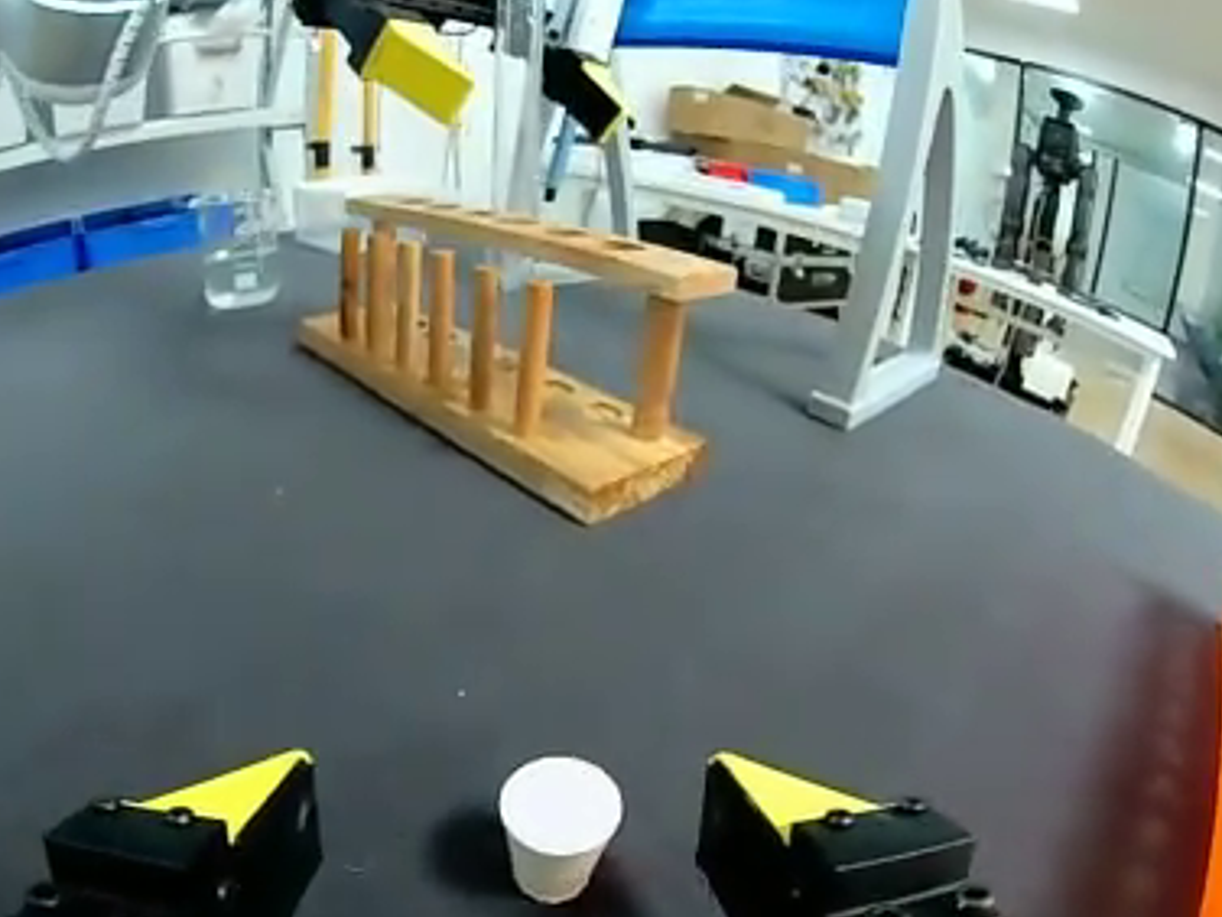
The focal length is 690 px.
1. Please report the distance between the lens and the wooden rack @ column 589, row 450. Use m.
around 0.253 meters
2. distance from camera to the blue bar @ column 729, row 4 in m?
around 0.324 meters
3. Could you tell me how far apart the blue bar @ column 729, row 4 and the wooden rack @ column 589, row 450 really are in m?
around 0.322 meters
4. Could a parallel gripper set to 0.12 meters close around the wooden rack @ column 589, row 450?
yes
